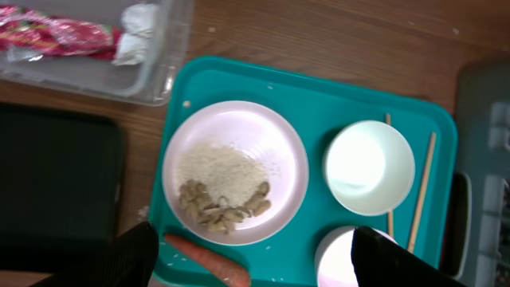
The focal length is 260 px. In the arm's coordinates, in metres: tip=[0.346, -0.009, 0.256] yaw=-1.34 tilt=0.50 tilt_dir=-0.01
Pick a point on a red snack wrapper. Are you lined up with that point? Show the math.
Red snack wrapper: pixel (57, 36)
Going straight down, the gripper lands at: (230, 175)
Offset right in the picture ≈ -0.205 m
Offset up in the picture ≈ 0.161 m
Picture right, in the arm's axes = (cos(yaw), sin(yaw)) = (cos(-1.34), sin(-1.34)) = (0.229, -0.973)
Picture up, in the arm's axes = (-sin(yaw), cos(yaw)) = (0.973, 0.229)
Move = offset right × picture right + offset up × picture up = -0.205 × (0.229, -0.973) + 0.161 × (0.973, 0.229) = (0.110, 0.236) m
Target = tip + move = (0.346, -0.009) + (0.110, 0.236) = (0.456, 0.227) m
Length of the move = √(0.110² + 0.236²) = 0.260 m
Lined up (within 0.02 m)? 0.260 ≥ 0.02, so no
